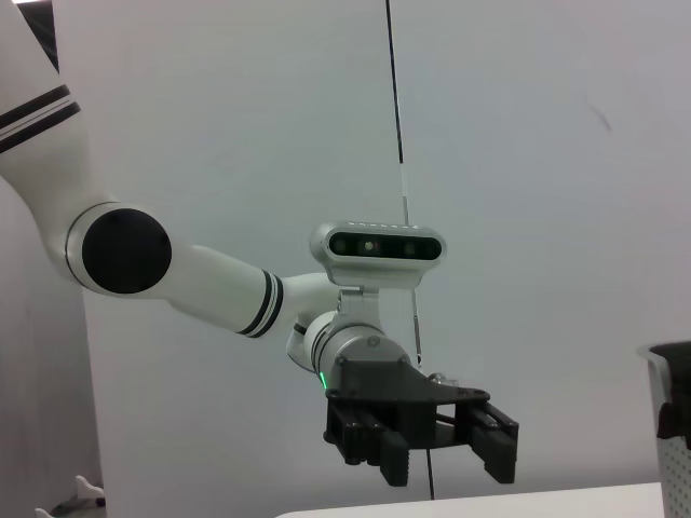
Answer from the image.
Is the surface at (261, 60) in excess of 2000 mm from the lens? -> Nope.
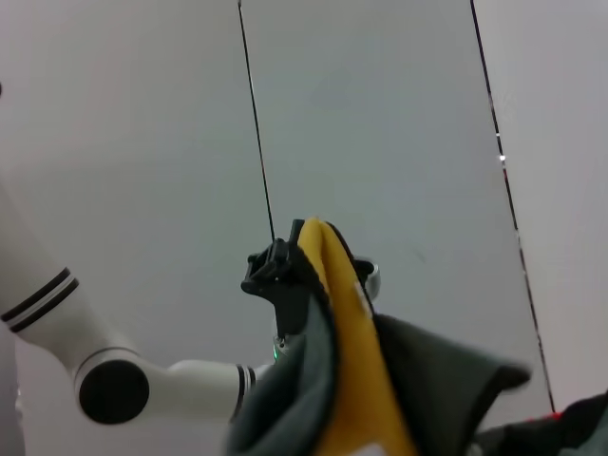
Is the surface at (190, 288) in excess of 1900 mm from the lens? -> Nope.
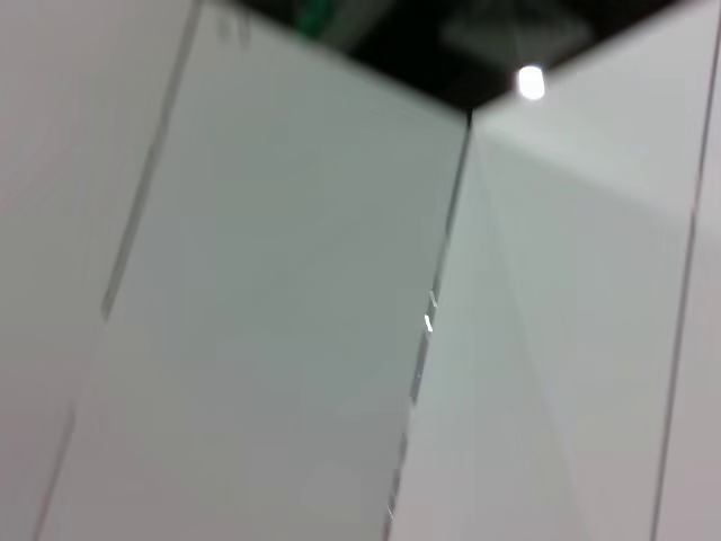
Is the surface at (670, 360) in excess of 1000 mm from the lens? -> Nope.
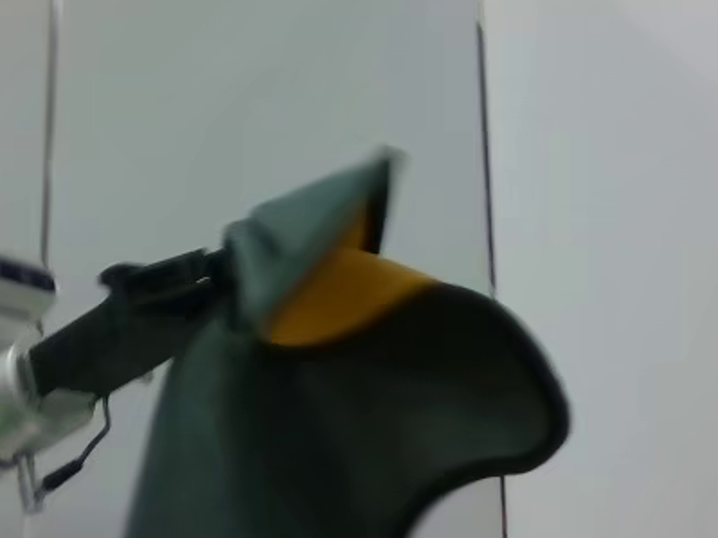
Is the surface at (493, 215) in excess of 540 mm from the lens? -> Yep.
